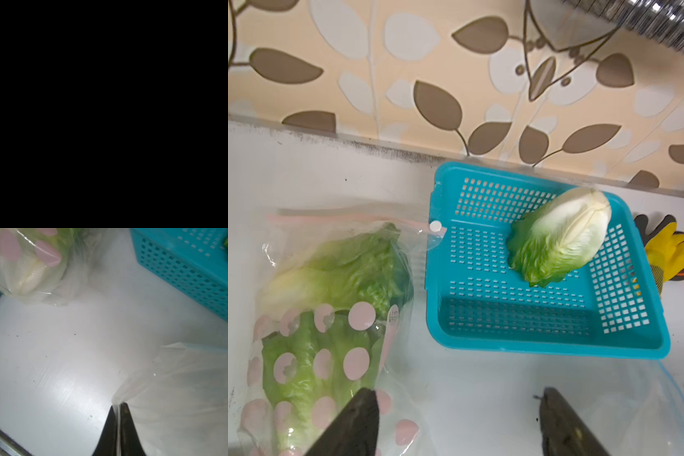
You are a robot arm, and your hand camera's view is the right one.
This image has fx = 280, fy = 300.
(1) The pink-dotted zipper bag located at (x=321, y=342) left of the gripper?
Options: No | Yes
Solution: Yes
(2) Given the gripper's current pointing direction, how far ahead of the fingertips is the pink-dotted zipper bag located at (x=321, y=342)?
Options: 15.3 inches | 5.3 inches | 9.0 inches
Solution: 5.3 inches
